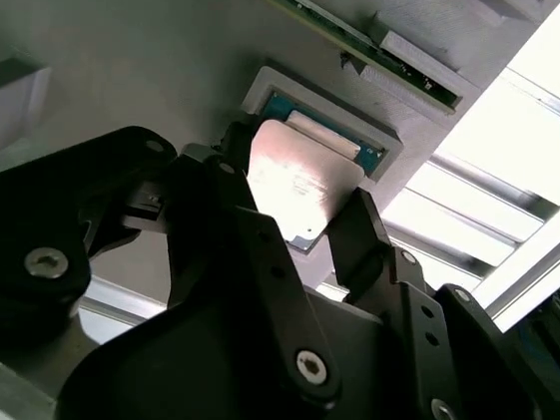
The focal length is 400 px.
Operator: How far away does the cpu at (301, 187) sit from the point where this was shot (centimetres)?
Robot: Around 14.6 centimetres
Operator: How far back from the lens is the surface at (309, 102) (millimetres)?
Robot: Around 134 millimetres
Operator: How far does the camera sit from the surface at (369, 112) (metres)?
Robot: Around 0.146 metres
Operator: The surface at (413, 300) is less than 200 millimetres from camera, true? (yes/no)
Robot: Yes
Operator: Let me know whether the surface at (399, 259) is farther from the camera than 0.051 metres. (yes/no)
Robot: Yes
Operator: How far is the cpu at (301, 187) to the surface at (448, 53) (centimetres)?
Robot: Around 6.8 centimetres
